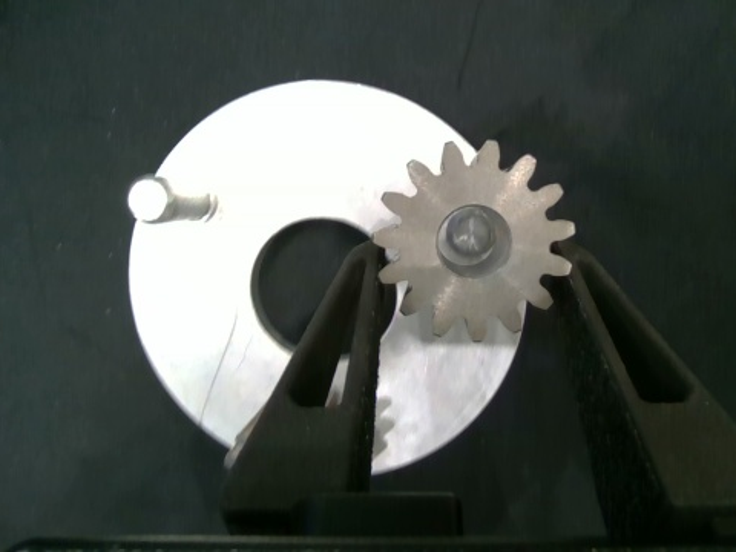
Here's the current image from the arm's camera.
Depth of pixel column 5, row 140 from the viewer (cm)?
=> 19.4 centimeters from the camera.
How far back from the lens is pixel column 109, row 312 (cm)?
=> Approximately 19.7 centimeters.
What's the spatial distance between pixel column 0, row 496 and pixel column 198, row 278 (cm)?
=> Around 13.1 centimeters.
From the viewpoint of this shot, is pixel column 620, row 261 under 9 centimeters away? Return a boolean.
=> false
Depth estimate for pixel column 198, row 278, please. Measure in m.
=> 0.180 meters from the camera.
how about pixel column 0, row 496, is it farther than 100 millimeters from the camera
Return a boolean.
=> true
